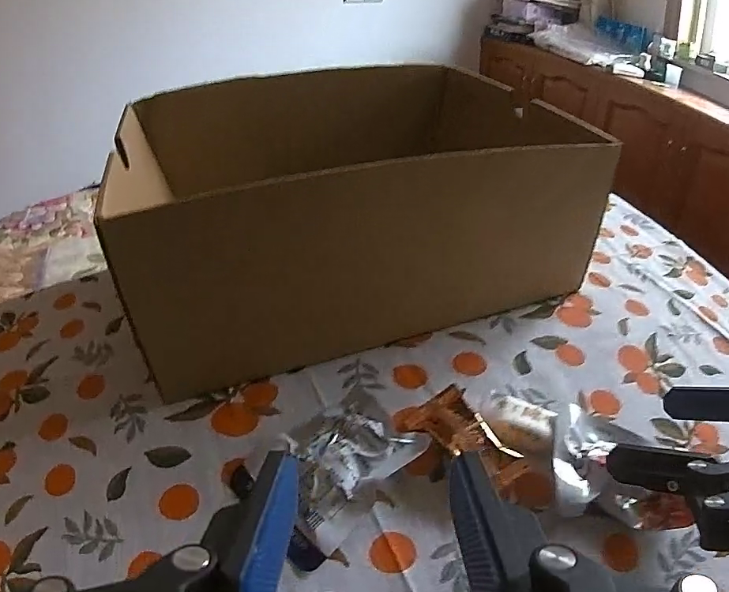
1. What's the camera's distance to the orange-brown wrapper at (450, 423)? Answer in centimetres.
23.0
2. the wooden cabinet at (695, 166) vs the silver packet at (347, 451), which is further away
wooden cabinet
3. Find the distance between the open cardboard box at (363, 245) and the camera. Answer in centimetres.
24.3
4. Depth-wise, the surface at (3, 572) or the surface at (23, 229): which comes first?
surface at (3, 572)
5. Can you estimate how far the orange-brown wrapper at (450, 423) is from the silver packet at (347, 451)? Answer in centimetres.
5.3
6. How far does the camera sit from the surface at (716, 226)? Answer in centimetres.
117.6
